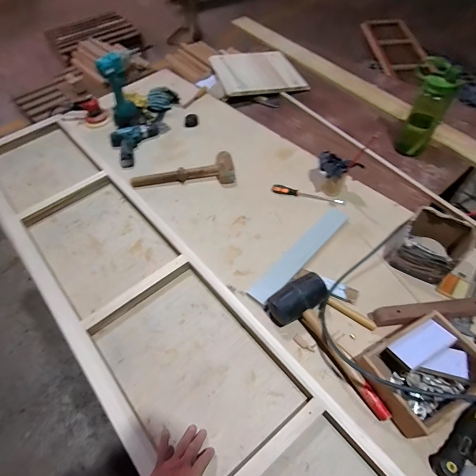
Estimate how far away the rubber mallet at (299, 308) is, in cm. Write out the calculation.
Edges: (285, 283), (388, 420)
Real span ≈ 38.8 cm
Apparent span = √((388 − 285)² + (420 − 283)²) = 171 px
Focal length ≈ 300 px
Depth = focal length × real span / apparent span = 300 × 38.8 / 171 = 68.1 cm
